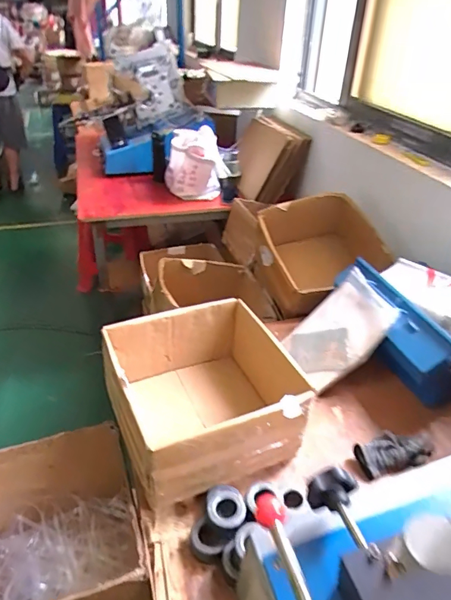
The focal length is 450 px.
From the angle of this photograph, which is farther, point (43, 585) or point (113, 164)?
point (113, 164)

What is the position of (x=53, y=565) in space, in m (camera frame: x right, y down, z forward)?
(-0.339, 0.525, 0.882)

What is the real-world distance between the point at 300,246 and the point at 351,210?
9.58 inches

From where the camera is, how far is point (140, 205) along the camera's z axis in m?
1.82

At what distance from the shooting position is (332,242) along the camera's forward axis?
4.787ft

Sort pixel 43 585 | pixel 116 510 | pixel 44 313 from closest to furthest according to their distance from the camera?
pixel 43 585 < pixel 116 510 < pixel 44 313

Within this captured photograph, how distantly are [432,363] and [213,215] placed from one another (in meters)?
1.13

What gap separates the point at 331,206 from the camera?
1.38 m

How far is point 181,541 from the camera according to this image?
73.2 cm

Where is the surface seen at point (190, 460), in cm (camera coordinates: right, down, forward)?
(-5.6, 25.8, 71.5)

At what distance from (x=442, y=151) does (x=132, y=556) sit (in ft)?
4.15

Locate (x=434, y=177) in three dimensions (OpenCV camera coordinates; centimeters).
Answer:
(54.4, -31.9, 116.5)

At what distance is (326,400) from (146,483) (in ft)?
1.51

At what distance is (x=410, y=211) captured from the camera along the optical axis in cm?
132.0

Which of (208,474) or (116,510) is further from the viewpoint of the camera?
(116,510)

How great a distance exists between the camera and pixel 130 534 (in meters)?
0.95

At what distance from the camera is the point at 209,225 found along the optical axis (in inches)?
94.21

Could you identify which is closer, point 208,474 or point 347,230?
point 208,474

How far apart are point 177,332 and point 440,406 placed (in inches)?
23.53

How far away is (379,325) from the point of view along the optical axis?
94.8 cm

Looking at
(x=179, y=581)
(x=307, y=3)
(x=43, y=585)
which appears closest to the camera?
(x=179, y=581)

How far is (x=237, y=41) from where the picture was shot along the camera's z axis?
8.337 ft

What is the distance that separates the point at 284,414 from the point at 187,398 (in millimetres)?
268
